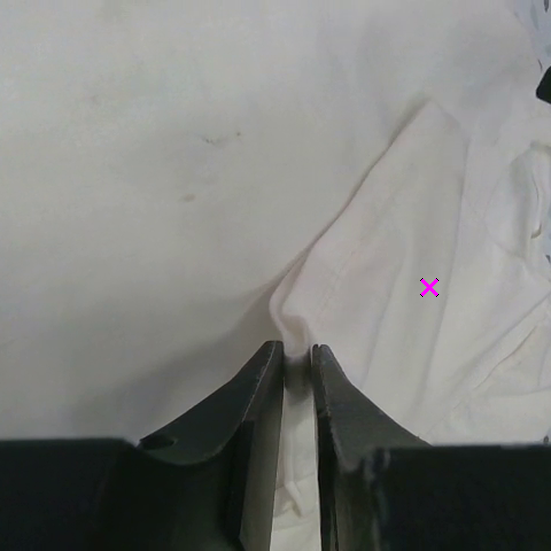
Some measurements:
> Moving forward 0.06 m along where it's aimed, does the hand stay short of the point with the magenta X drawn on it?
Yes.
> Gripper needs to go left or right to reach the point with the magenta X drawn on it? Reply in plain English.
Right, no doubt.
